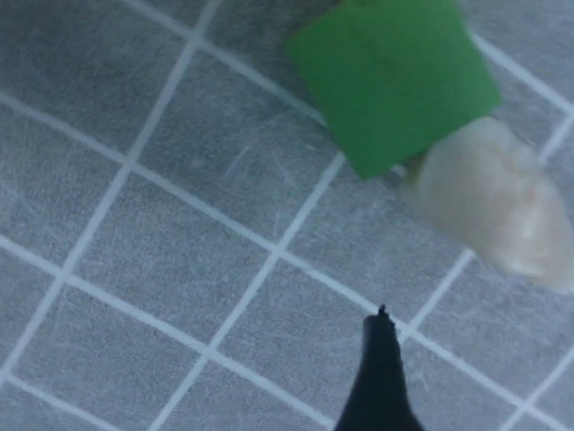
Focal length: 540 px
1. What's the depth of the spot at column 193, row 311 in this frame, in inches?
6.4 inches.
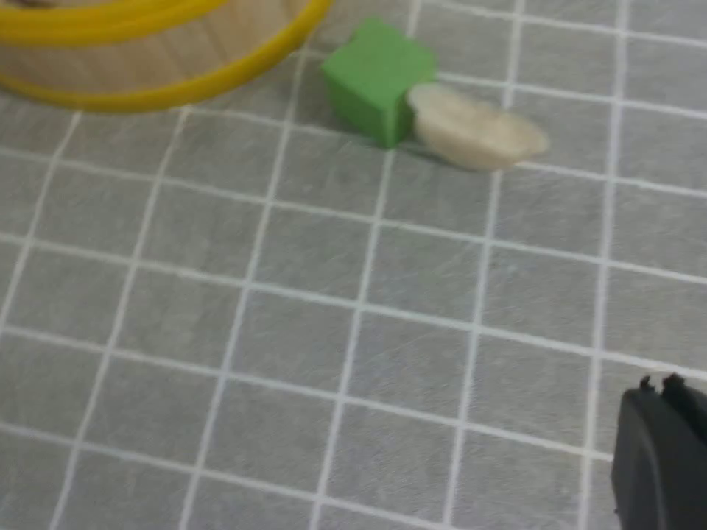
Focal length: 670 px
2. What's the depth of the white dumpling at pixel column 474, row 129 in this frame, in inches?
10.9 inches.
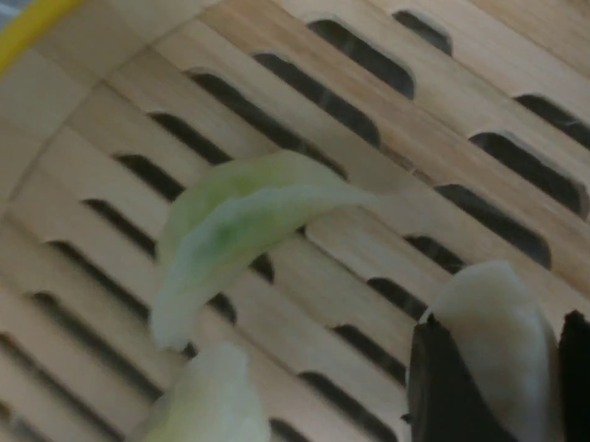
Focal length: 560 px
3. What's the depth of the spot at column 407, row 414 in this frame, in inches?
5.3 inches.
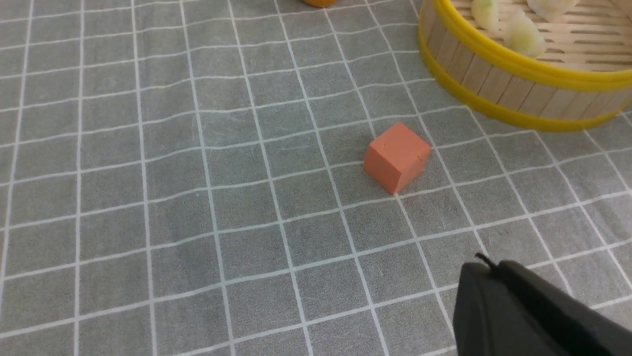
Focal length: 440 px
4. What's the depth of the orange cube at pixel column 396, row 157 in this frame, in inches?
13.0 inches.
